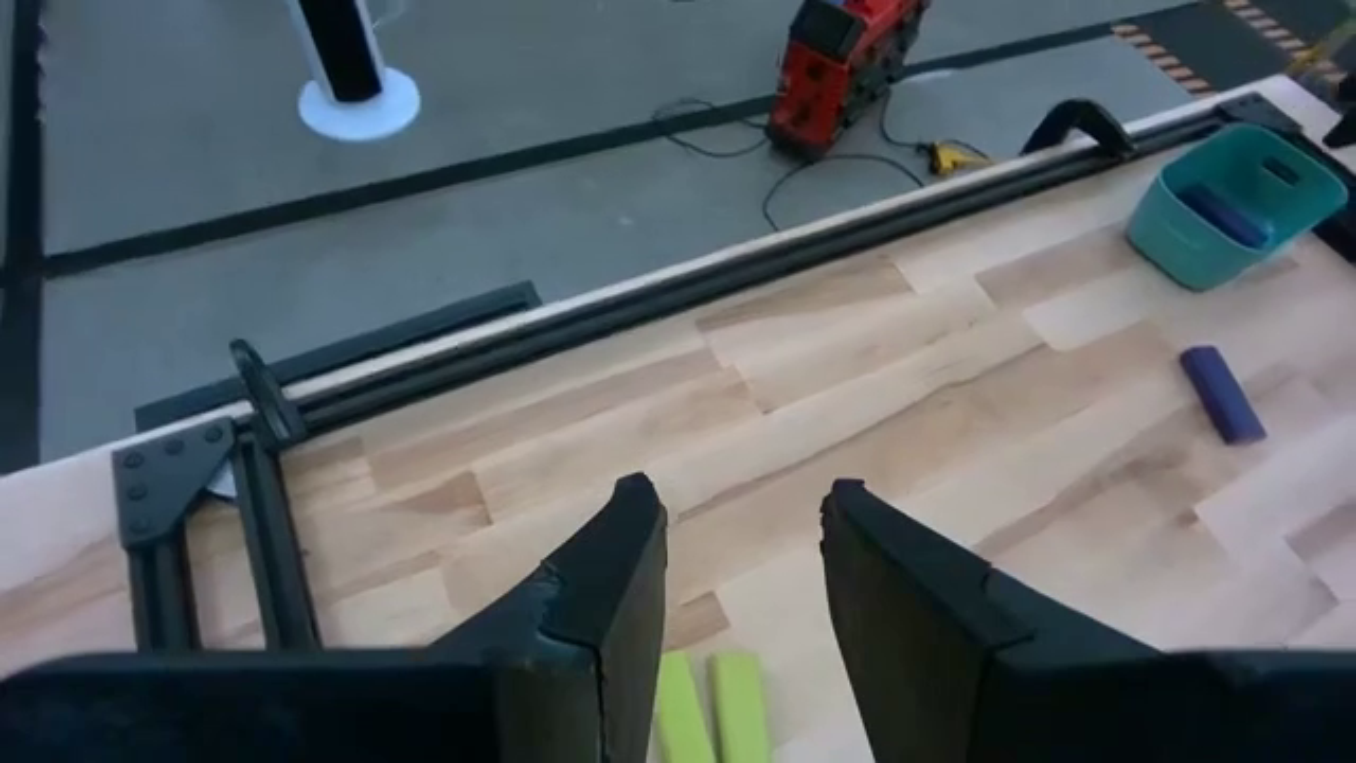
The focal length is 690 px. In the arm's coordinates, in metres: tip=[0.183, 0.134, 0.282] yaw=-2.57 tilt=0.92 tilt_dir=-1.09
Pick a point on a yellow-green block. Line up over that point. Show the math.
Yellow-green block: pixel (736, 675)
Where the gripper would land: (635, 726)
Gap right in the picture ≈ 0.051 m
Gap up in the picture ≈ 0.024 m
Picture right, in the arm's axes = (cos(yaw), sin(yaw)) = (cos(-2.57), sin(-2.57)) = (-0.841, -0.541)
Picture up, in the arm's axes = (-sin(yaw), cos(yaw)) = (0.541, -0.841)
Move = gap right × picture right + gap up × picture up = 0.051 × (-0.841, -0.541) + 0.024 × (0.541, -0.841) = (-0.030, -0.048) m
New position = tip + move = (0.183, 0.134) + (-0.030, -0.048) = (0.153, 0.086) m
Length of the move = √((-0.030)² + (-0.048)²) = 0.057 m
Lined up to begin with (within 0.02 m)? 0.057 ≥ 0.02, so no
